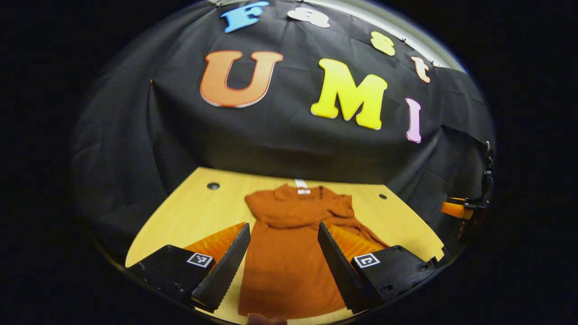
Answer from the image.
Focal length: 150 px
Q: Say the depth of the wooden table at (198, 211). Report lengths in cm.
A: About 36 cm.
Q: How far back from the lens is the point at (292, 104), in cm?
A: About 51 cm.
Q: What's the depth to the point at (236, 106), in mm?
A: About 480 mm.
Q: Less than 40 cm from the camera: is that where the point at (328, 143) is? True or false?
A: False.
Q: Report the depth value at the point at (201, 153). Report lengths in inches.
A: About 22 in.
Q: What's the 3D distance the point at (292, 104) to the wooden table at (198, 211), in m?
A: About 0.53 m.
